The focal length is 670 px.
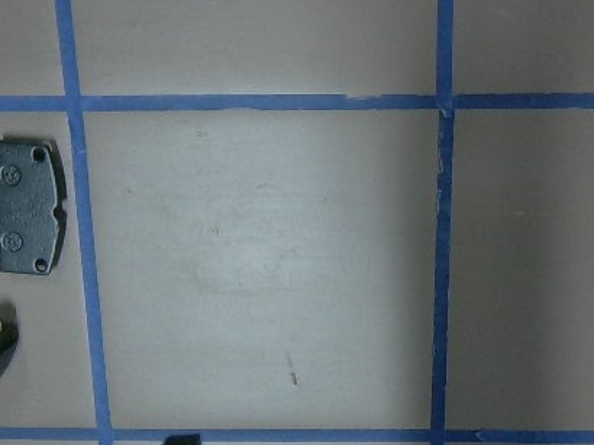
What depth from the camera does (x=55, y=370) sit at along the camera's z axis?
1.628 ft

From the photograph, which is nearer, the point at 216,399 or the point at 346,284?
the point at 346,284

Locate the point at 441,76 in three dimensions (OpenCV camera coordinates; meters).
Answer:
(0.091, -0.093, 0.419)

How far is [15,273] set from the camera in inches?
18.89

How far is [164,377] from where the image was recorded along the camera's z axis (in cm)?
49.0

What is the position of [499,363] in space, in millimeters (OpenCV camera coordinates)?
(142, 99, 464)

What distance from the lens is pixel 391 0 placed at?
0.410 m

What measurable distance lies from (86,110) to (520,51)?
0.922 feet

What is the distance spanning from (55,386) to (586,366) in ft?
1.234

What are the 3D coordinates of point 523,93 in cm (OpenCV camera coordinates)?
(14.4, -8.2, 41.6)

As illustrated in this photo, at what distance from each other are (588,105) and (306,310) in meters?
0.231

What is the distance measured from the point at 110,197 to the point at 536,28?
0.975 feet

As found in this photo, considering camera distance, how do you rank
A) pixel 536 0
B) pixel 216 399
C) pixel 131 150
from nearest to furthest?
pixel 536 0
pixel 131 150
pixel 216 399

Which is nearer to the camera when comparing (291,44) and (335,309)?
(291,44)

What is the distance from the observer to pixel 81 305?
482 mm

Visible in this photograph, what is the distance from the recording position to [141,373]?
49.1 centimetres

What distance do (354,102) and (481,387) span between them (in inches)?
8.66

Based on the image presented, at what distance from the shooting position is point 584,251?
43.8cm

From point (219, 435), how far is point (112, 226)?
170mm

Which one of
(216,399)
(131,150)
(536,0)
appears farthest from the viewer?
(216,399)

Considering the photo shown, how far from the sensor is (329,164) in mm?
440

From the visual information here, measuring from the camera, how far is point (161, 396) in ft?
1.621

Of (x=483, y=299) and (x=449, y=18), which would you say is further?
(x=483, y=299)
